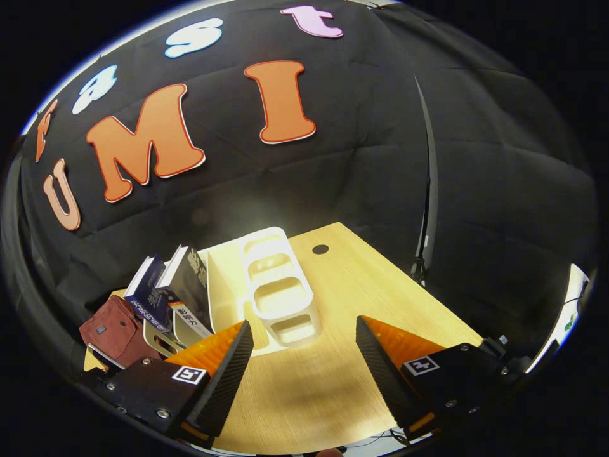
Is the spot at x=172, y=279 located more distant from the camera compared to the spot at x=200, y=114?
no
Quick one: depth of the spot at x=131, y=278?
582 mm
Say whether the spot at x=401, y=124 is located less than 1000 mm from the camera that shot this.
yes
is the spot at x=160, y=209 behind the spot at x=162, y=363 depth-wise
yes
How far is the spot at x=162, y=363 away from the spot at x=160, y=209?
585 mm
